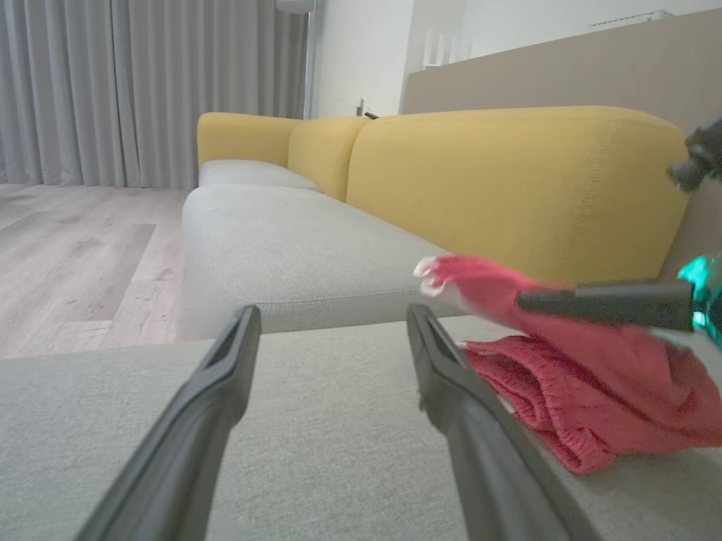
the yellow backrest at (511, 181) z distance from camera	0.802 m
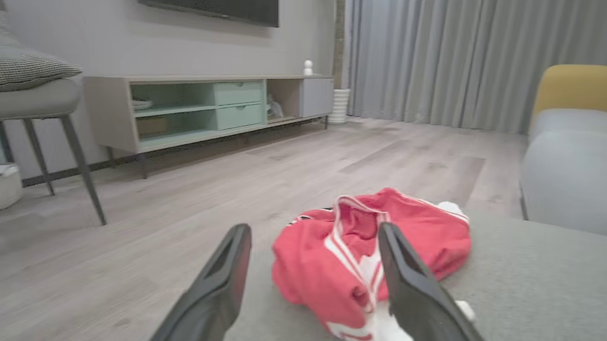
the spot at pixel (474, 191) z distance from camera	1.617 m
